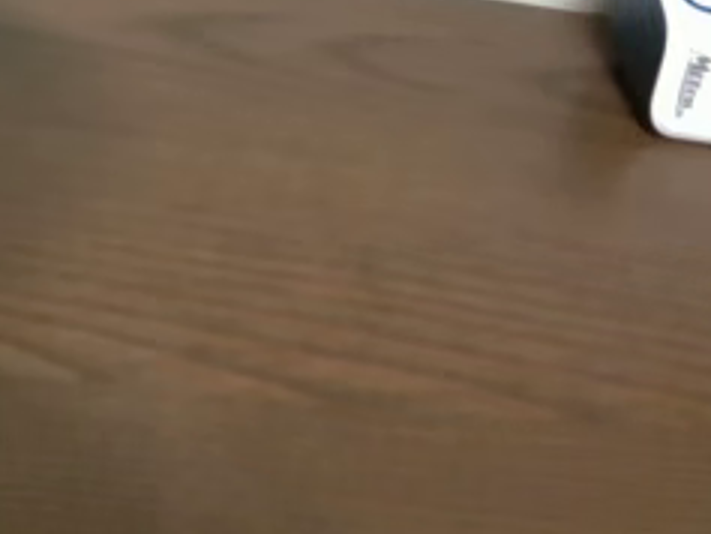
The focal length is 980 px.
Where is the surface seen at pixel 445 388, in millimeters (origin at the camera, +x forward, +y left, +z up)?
(335, -30, -41)

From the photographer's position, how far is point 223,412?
310mm

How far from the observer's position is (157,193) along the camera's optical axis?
1.283ft

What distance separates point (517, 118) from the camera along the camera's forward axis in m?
0.49

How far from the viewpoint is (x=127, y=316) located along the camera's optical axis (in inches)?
13.20

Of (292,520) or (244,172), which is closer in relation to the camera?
(292,520)

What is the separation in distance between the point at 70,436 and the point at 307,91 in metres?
0.24

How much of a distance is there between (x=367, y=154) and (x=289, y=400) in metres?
0.15

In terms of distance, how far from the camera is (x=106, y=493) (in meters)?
0.28

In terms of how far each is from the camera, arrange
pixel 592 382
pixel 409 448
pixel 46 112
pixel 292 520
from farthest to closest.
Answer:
1. pixel 46 112
2. pixel 592 382
3. pixel 409 448
4. pixel 292 520

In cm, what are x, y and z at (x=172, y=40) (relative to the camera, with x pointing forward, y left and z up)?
(49.1, 9.4, 11.6)

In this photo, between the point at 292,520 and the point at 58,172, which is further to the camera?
the point at 58,172

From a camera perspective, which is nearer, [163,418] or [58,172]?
[163,418]

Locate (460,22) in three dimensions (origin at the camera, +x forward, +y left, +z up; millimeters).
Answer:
(568, -62, 145)

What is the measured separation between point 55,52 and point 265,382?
0.753 ft

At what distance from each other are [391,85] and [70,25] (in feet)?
0.54

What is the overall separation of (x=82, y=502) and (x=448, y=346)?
0.453 ft

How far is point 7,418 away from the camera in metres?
0.29

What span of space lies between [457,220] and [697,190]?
5.24 inches

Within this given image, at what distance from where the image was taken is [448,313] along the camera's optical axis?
366 millimetres

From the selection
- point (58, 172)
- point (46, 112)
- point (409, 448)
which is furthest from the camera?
point (46, 112)

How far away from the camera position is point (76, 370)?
0.31 m

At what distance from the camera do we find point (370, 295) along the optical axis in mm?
366
